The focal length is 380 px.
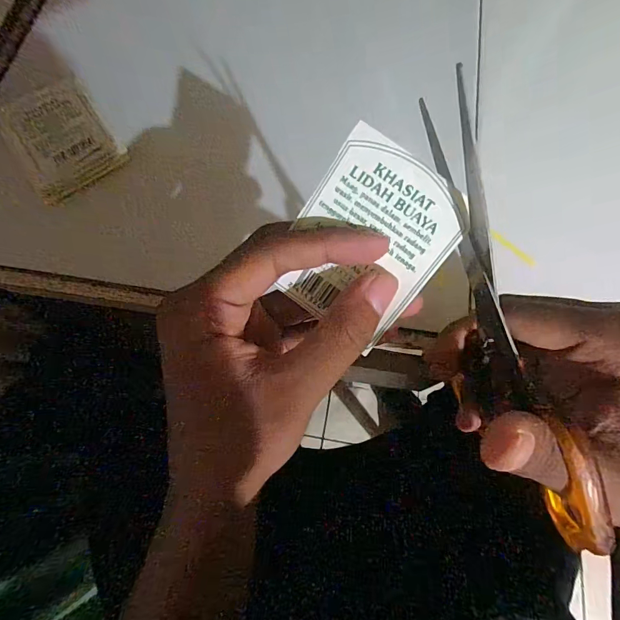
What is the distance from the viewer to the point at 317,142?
0.562 metres

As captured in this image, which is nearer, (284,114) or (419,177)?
(419,177)

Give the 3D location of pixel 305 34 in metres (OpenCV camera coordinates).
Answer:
(-0.006, -0.353, 0.487)

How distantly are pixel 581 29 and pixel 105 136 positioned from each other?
51.5 centimetres

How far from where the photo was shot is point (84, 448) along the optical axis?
465 millimetres

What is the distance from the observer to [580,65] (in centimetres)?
44.4

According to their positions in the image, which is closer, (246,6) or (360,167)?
(360,167)

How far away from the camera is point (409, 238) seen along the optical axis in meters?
0.149

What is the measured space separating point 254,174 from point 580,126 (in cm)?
43.5

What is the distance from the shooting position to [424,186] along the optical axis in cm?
14.2

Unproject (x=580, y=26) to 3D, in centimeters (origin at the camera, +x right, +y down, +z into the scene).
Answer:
(30.4, -31.9, 42.7)

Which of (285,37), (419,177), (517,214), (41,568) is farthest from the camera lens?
(517,214)

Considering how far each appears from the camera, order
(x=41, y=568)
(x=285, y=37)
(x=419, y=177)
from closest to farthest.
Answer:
(x=419, y=177) < (x=41, y=568) < (x=285, y=37)

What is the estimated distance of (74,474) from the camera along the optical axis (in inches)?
17.84

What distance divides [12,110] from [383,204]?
1.038ft

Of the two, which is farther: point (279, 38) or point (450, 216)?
point (279, 38)

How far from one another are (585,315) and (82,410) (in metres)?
0.506

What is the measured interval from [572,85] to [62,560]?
32.63 inches

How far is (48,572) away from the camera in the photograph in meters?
0.429

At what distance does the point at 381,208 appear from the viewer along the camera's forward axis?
14.6 cm

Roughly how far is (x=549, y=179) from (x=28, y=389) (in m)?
0.667

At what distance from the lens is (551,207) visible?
1.706 ft

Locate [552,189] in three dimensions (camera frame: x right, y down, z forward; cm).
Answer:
(32.9, -16.3, 51.4)
